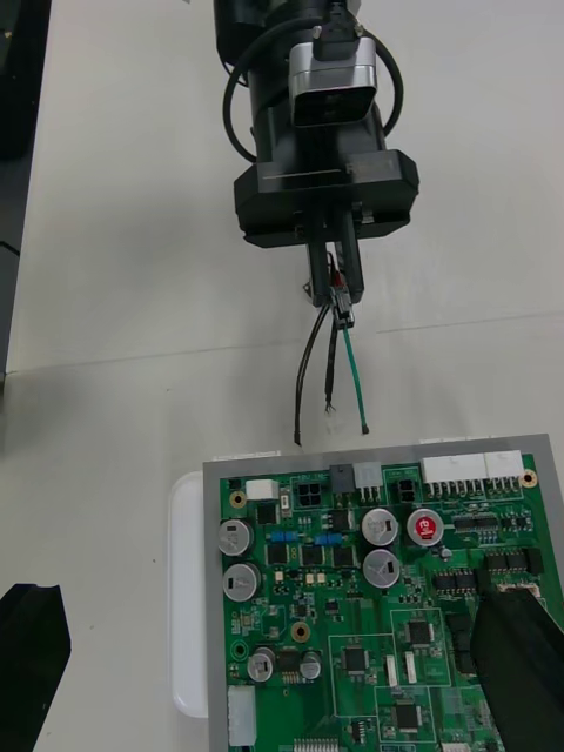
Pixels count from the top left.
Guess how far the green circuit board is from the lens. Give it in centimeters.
About 23.6 centimeters.
